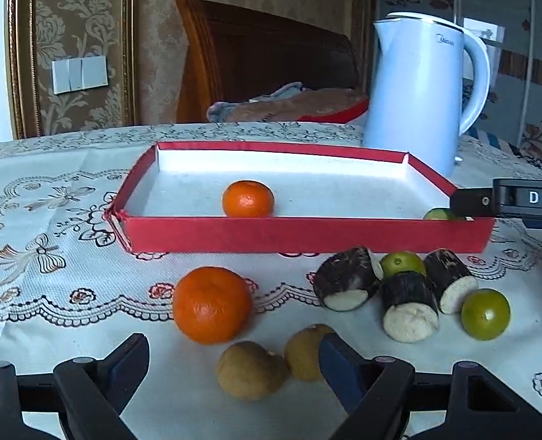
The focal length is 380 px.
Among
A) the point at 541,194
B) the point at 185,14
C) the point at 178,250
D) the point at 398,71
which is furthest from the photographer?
the point at 185,14

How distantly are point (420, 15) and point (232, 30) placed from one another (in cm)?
108.3

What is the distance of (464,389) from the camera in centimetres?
7.6

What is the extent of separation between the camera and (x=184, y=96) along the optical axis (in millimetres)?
1289

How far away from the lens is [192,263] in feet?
0.873

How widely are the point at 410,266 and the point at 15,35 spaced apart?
0.945 metres

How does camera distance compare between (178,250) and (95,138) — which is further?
(95,138)

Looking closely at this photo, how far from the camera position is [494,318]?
200 mm

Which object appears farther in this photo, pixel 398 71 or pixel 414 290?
pixel 398 71

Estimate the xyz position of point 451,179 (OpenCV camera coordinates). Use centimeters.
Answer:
(27.5, -6.5, 53.0)

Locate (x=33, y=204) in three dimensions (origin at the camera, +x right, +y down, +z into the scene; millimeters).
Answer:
(-245, -20, 340)

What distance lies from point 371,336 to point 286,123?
0.586 metres

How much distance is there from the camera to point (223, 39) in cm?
131.8

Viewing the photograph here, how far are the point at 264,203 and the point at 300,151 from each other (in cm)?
16.2

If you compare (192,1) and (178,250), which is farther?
(192,1)

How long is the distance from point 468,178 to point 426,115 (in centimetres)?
12.7

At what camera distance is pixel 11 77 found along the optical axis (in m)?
0.705

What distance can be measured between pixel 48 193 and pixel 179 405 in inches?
12.31

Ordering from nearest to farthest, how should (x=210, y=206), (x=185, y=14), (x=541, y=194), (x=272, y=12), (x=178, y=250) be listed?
1. (x=541, y=194)
2. (x=178, y=250)
3. (x=210, y=206)
4. (x=185, y=14)
5. (x=272, y=12)

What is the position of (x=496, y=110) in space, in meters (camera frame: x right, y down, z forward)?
(2.197, -1.089, 3.104)

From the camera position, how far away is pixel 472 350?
20.3 cm

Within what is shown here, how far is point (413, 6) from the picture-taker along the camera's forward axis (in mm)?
3162

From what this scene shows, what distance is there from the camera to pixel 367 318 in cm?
22.5
